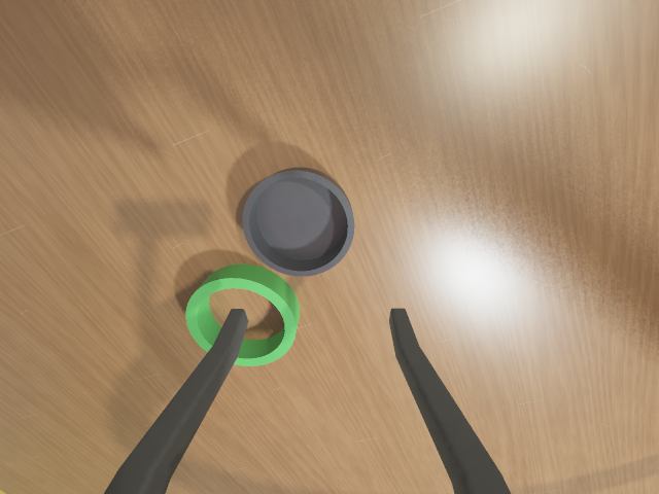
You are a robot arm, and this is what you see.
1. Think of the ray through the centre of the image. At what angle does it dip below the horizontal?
approx. 66 deg
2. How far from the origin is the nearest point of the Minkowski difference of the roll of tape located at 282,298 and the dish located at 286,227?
approx. 17 mm
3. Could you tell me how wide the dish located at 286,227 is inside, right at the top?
approx. 71 mm
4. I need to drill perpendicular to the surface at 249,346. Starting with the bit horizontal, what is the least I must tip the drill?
approx. 0 deg
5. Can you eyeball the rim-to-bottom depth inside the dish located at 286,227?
approx. 18 mm
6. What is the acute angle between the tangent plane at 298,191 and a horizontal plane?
approx. 0 deg
